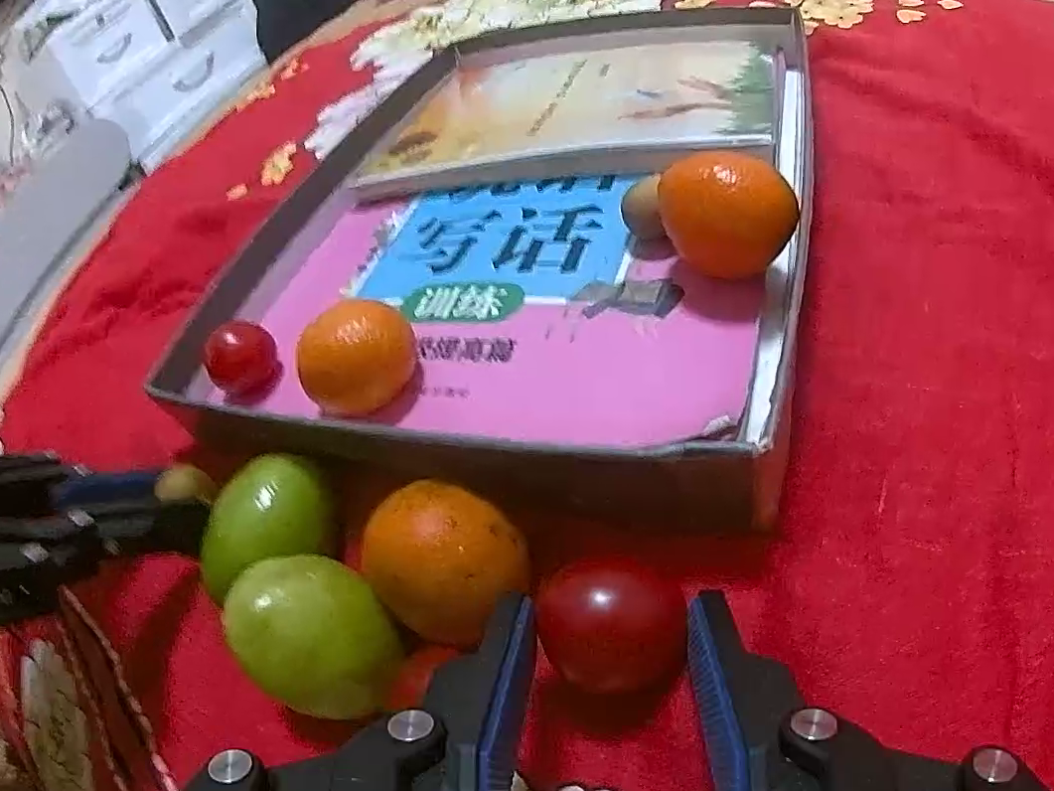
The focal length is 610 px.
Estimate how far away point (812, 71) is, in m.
0.263
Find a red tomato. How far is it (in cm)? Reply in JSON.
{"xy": [613, 626], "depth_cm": 11.8}
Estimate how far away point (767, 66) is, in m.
0.264
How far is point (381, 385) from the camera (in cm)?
17.5
